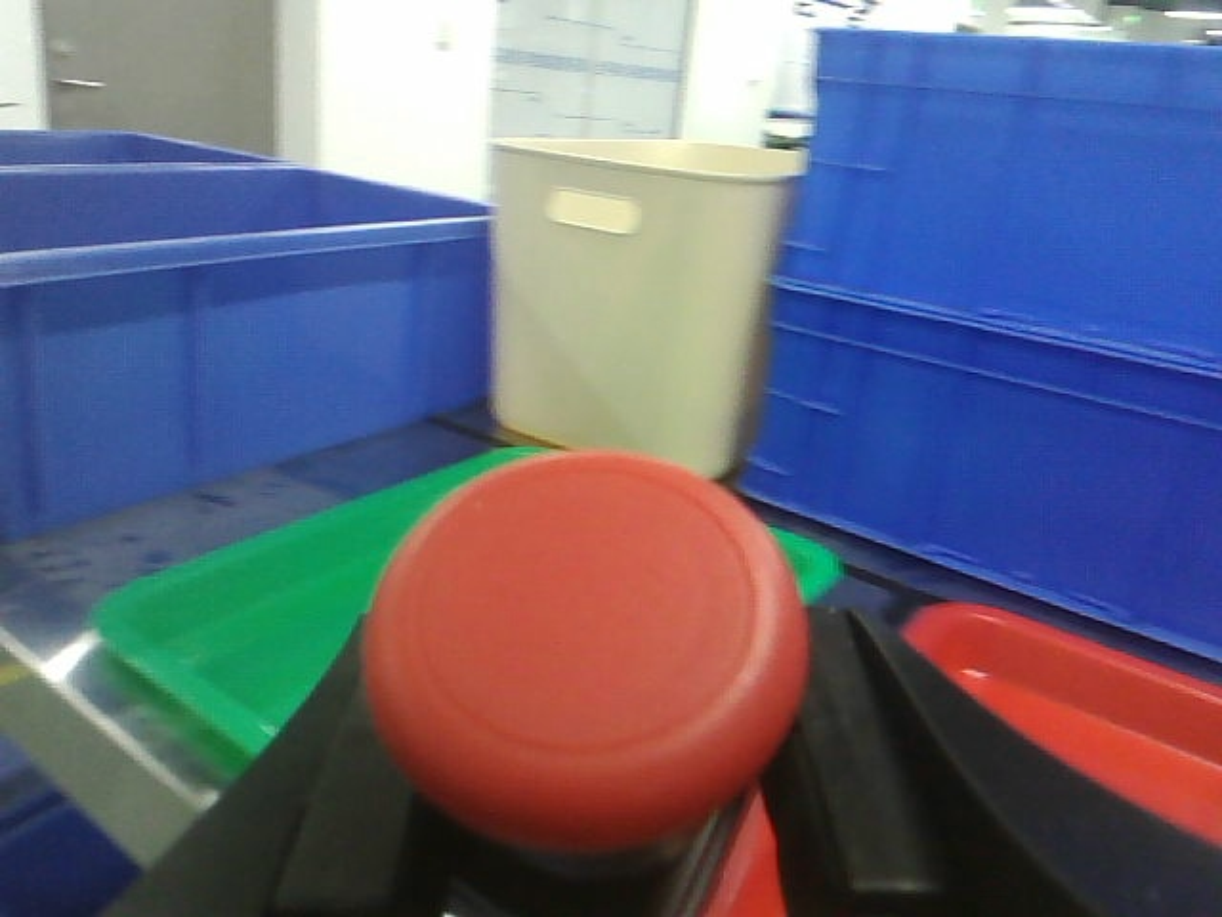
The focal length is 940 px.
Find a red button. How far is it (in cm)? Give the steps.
Location: (587, 654)
Endpoints: (365, 652), (806, 652)
Apparent size = 806 − 365 = 441 px
Actual size ≈ 4.0 cm
Distance = focal length × actual size / apparent size = 940 × 4.0 / 441 = 8.5 cm
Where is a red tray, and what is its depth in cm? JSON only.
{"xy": [1121, 717], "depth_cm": 47.6}
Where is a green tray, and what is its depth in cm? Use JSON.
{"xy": [235, 631], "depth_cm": 49.1}
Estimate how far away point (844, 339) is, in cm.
62.7
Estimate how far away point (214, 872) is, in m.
0.073
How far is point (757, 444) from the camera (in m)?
0.690
